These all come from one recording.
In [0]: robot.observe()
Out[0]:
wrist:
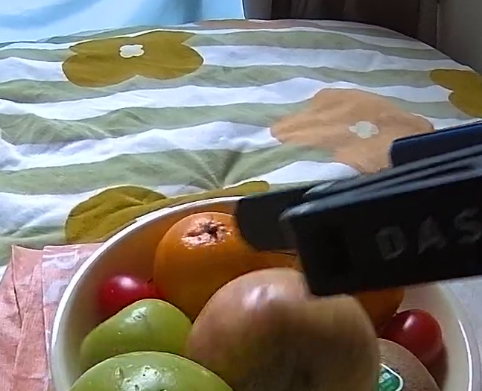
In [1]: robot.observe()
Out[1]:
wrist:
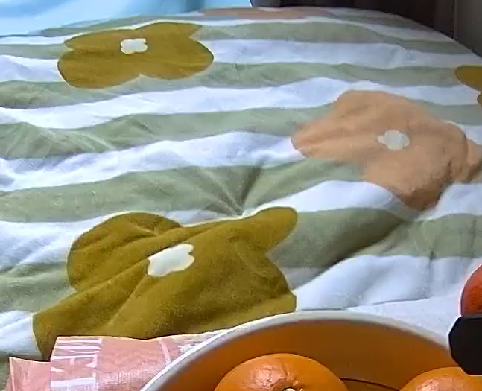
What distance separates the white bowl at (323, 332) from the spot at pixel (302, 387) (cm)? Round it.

5

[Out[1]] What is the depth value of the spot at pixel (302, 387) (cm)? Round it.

19

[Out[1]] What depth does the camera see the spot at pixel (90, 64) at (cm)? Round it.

91

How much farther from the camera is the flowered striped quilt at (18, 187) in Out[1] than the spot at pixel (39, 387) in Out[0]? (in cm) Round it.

45

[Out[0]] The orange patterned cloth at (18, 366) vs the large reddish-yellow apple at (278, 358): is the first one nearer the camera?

Nope

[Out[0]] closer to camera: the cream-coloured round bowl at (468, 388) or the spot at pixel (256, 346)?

spot at pixel (256, 346)

